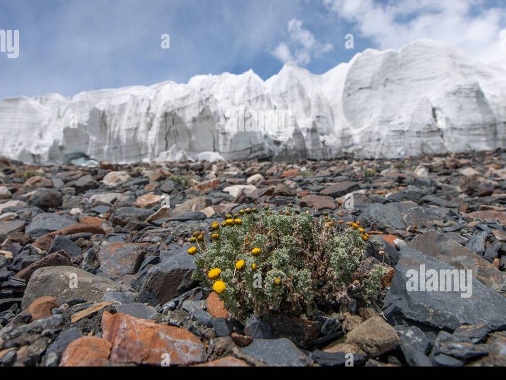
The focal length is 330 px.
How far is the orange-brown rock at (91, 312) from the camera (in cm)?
244.1
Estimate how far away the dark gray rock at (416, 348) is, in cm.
206.8
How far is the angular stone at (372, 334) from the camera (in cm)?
198.5
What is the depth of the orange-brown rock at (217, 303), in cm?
241.8
